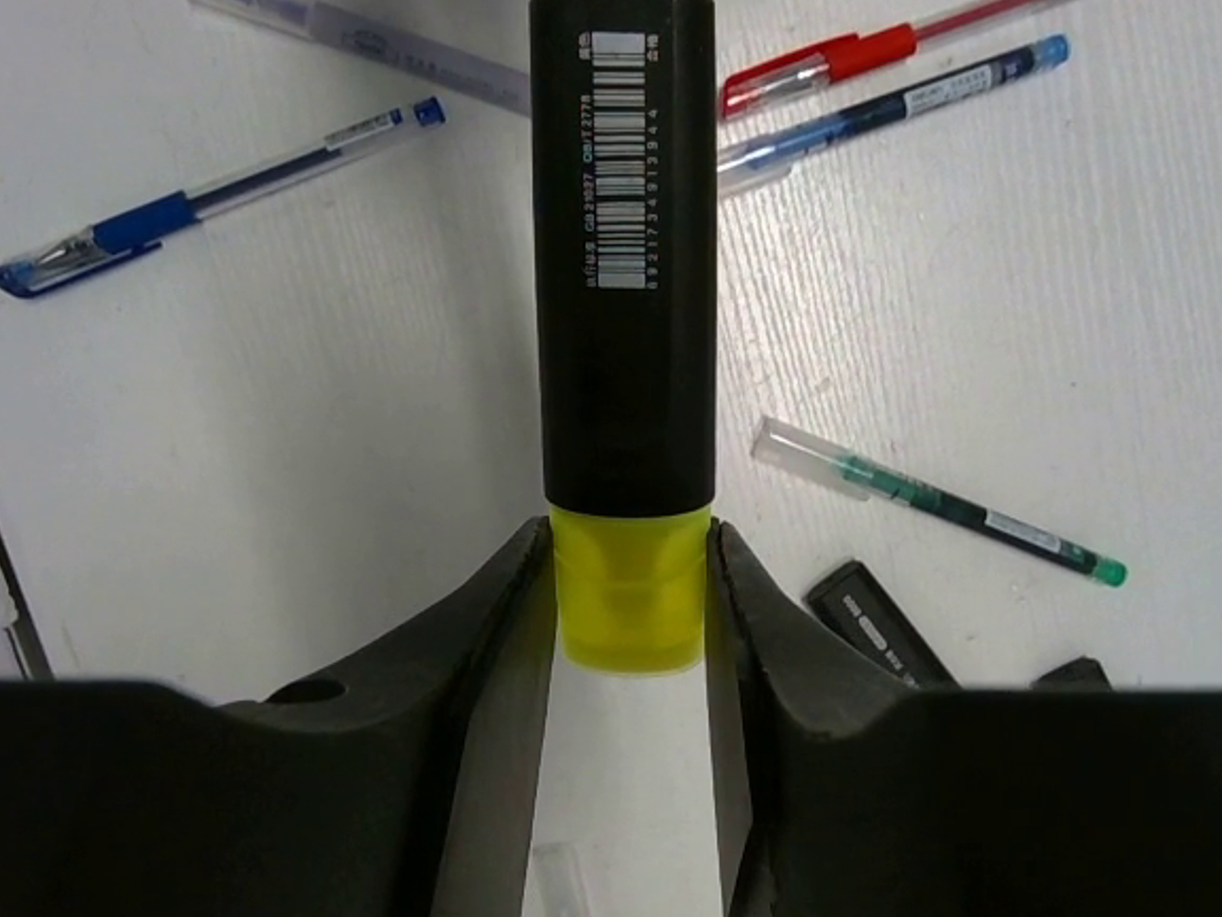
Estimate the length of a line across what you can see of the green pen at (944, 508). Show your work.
Physical size ~ 14.2 cm
Opposite edges: (759, 437), (1125, 578)
Size in the image = sqrt((1125 - 759)**2 + (578 - 437)**2) = 392 px
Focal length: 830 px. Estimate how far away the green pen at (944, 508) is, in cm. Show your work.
Distance from the camera = focal length * physical size / size in the image = 830 * 14.2 / 392 = 30.1 cm
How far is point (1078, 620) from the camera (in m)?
0.304
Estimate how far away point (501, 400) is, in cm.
27.8
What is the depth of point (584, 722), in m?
0.296
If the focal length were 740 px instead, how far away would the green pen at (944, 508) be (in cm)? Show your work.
Distance from the camera = focal length * physical size / size in the image = 740 * 14.2 / 392 = 26.8 cm
